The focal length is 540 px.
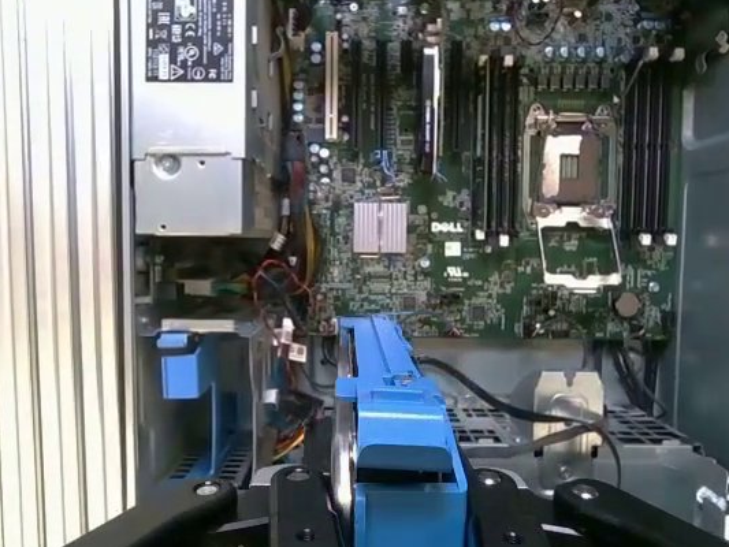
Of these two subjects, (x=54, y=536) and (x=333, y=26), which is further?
(x=54, y=536)

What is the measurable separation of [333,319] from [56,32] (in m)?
0.35

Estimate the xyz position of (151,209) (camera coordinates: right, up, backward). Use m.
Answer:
(-0.124, 0.037, -0.309)

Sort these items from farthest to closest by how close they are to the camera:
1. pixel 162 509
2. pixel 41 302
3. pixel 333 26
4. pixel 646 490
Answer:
pixel 41 302, pixel 333 26, pixel 646 490, pixel 162 509

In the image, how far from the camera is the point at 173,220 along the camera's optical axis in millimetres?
309

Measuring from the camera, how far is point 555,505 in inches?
4.14

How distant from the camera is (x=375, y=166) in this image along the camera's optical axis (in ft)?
1.49

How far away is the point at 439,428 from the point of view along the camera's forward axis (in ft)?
0.34

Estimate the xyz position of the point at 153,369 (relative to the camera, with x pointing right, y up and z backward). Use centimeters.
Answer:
(-13.5, -6.2, -33.9)

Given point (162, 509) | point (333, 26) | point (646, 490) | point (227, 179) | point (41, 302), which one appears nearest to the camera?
point (162, 509)

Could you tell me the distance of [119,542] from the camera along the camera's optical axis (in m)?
0.09

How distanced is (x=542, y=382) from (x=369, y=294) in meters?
0.15

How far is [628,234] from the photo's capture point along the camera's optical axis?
462 millimetres

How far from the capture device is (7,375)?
48.5 cm

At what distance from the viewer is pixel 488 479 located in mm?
109

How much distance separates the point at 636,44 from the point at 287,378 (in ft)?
1.29

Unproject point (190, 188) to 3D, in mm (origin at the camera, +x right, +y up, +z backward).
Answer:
(-100, 49, -309)

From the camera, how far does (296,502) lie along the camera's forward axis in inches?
3.82

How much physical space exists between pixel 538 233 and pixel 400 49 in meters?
0.19

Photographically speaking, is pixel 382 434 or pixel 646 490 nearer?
pixel 382 434

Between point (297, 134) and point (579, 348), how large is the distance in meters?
0.30

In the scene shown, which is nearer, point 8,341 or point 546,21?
point 546,21

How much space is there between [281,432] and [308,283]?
134 mm
